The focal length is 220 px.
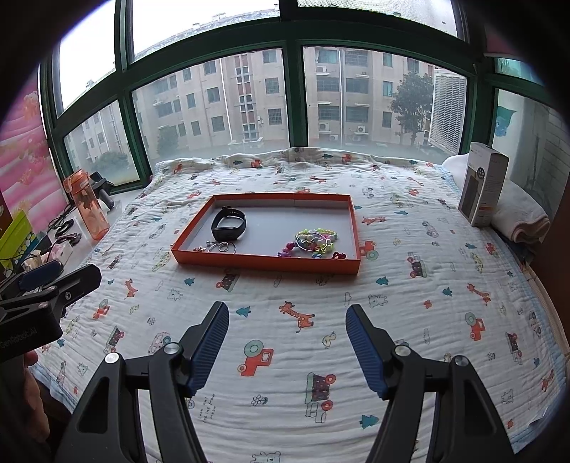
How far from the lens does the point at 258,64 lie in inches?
18.75

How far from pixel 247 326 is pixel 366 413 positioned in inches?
6.74

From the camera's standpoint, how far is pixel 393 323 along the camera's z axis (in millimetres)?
234

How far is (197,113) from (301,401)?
0.79 metres

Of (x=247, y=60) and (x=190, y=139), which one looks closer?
(x=247, y=60)

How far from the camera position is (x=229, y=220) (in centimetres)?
43.6

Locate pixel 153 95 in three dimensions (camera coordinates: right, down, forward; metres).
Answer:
(-0.470, -0.532, 0.527)

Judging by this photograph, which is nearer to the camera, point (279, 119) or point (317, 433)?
point (317, 433)

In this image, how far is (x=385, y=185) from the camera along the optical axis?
0.50 metres

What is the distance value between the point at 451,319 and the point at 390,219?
23.6 cm

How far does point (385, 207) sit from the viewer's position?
434 millimetres

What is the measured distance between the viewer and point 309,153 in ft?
2.00

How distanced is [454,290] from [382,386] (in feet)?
0.96

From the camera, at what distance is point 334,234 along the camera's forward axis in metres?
0.37

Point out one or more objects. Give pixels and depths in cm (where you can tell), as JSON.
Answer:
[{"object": "black smart band", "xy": [228, 222]}, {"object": "orange tray", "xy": [264, 262], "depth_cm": 31.2}, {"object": "white carton", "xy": [484, 189]}]

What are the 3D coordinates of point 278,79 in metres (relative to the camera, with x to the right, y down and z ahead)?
(-0.024, -0.492, 0.507)

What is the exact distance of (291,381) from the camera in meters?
0.20

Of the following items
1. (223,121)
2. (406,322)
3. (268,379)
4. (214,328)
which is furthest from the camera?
(223,121)
